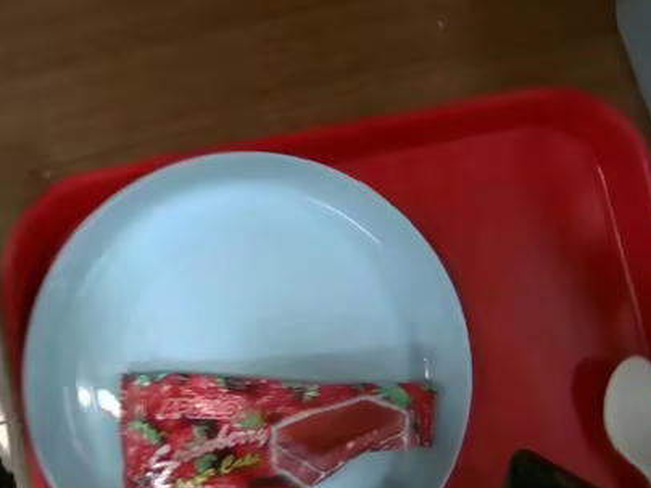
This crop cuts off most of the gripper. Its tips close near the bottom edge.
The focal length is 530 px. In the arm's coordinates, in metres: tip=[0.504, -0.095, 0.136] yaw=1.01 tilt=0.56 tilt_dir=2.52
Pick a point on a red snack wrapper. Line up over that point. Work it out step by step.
Red snack wrapper: pixel (281, 435)
Going straight down, the gripper lands at: (240, 398)
Error right in the picture ≈ 0.018 m
Error up in the picture ≈ -0.016 m
Picture right, in the arm's axes = (cos(yaw), sin(yaw)) = (cos(1.01), sin(1.01)) = (0.532, 0.847)
Picture up, in the arm's axes = (-sin(yaw), cos(yaw)) = (-0.847, 0.532)
Move = error right × picture right + error up × picture up = 0.018 × (0.532, 0.847) + (-0.016) × (-0.847, 0.532) = (0.023, 0.007) m
Target = tip + move = (0.504, -0.095) + (0.023, 0.007) = (0.527, -0.088) m
Distance to move = √(0.023² + 0.007²) = 0.024 m
Lined up before the move (within 0.02 m)? 0.024 ≥ 0.02, so no
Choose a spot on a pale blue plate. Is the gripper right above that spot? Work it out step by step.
Pale blue plate: pixel (257, 266)
Going straight down, the gripper lands at: (240, 398)
Error right in the picture ≈ 0.006 m
Error up in the picture ≈ 0.060 m
Picture right, in the arm's axes = (cos(yaw), sin(yaw)) = (cos(1.01), sin(1.01)) = (0.532, 0.847)
Picture up, in the arm's axes = (-sin(yaw), cos(yaw)) = (-0.847, 0.532)
Move = error right × picture right + error up × picture up = 0.006 × (0.532, 0.847) + 0.060 × (-0.847, 0.532) = (-0.048, 0.037) m
Target = tip + move = (0.504, -0.095) + (-0.048, 0.037) = (0.456, -0.058) m
Distance to move = √((-0.048)² + 0.037²) = 0.061 m
Lined up (within 0.02 m)? 0.061 ≥ 0.02, so no
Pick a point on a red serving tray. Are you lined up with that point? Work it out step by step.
Red serving tray: pixel (522, 194)
Going straight down, the gripper lands at: (240, 398)
Error right in the picture ≈ 0.136 m
Error up in the picture ≈ 0.100 m
Picture right, in the arm's axes = (cos(yaw), sin(yaw)) = (cos(1.01), sin(1.01)) = (0.532, 0.847)
Picture up, in the arm's axes = (-sin(yaw), cos(yaw)) = (-0.847, 0.532)
Move = error right × picture right + error up × picture up = 0.136 × (0.532, 0.847) + 0.100 × (-0.847, 0.532) = (-0.012, 0.168) m
Target = tip + move = (0.504, -0.095) + (-0.012, 0.168) = (0.492, 0.073) m
Distance to move = √((-0.012)² + 0.168²) = 0.168 m
Lined up (within 0.02 m)? 0.168 ≥ 0.02, so no
